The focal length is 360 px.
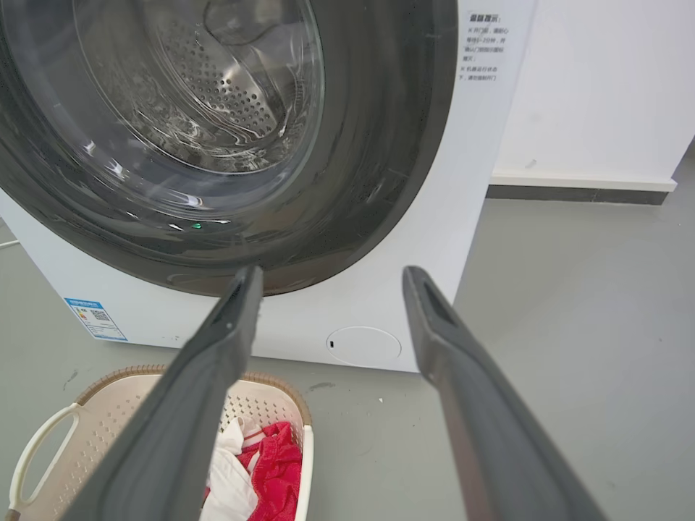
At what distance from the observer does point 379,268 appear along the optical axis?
1.454ft

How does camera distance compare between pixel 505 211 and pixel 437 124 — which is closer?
pixel 437 124

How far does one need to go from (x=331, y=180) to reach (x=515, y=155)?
790 mm

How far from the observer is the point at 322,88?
29.0cm

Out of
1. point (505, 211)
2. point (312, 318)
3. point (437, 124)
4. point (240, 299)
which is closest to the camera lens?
point (240, 299)

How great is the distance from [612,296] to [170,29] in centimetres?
88.5

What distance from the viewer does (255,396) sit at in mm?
474

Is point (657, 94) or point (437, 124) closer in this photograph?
point (437, 124)

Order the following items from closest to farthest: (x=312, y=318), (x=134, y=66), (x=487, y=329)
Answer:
(x=134, y=66) < (x=312, y=318) < (x=487, y=329)

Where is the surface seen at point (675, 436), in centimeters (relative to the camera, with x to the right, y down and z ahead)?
(49.6, 26.7, 54.8)

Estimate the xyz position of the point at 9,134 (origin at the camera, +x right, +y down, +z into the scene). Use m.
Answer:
(-0.354, -0.133, 0.341)

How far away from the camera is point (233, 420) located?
0.50 meters

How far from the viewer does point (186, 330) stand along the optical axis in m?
0.58

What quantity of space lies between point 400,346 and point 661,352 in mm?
496

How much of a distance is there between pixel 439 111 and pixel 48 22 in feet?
1.22

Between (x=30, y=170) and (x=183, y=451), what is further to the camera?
(x=30, y=170)

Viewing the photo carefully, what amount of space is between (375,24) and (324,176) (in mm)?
130

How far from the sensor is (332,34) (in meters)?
0.26

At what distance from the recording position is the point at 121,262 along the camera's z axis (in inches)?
17.03

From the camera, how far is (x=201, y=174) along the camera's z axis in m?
0.41

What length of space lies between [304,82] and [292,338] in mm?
382

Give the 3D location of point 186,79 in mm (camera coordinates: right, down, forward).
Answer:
(-169, -191, 359)

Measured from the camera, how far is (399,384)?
61.6cm
